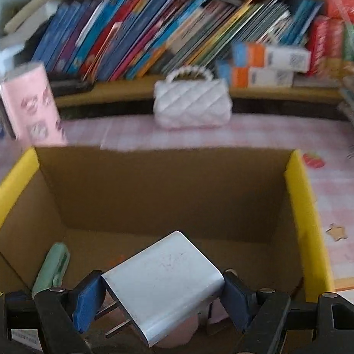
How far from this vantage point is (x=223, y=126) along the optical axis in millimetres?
472

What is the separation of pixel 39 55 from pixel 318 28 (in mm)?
571

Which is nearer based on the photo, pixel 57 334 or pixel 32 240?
pixel 57 334

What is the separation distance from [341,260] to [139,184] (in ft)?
0.731

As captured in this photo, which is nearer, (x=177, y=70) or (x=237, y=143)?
(x=237, y=143)

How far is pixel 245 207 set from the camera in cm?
25.2

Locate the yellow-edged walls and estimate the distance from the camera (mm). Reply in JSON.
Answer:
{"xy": [305, 219], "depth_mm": 169}

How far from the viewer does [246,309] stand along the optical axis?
0.297 ft

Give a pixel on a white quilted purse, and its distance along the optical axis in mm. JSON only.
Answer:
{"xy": [192, 100], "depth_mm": 445}

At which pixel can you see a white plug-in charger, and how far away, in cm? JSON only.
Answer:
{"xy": [167, 280], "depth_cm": 11.8}

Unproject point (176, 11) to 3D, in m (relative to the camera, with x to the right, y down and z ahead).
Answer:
(0.003, -0.312, 0.473)

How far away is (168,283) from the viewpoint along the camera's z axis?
4.61 inches

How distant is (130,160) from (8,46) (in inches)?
17.82

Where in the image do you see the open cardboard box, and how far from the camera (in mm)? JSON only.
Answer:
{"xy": [171, 192], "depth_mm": 252}

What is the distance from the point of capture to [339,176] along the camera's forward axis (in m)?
0.362

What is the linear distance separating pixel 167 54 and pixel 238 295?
1.718 feet

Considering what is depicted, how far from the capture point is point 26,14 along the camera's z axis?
0.441 m

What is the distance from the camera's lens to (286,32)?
1.586 ft

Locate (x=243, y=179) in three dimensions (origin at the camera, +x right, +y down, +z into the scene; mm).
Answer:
(54, 1, 233)

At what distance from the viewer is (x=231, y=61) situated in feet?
1.637
